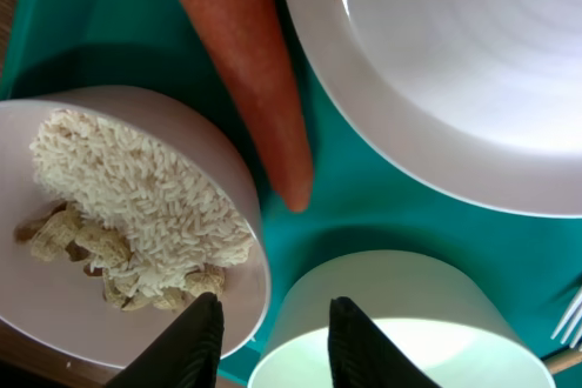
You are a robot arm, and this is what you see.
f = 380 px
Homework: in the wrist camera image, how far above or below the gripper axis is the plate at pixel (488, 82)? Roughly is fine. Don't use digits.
up by five centimetres
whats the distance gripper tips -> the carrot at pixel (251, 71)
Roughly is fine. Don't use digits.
seven centimetres
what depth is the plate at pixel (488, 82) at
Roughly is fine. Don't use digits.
twelve centimetres
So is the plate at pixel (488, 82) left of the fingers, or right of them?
right
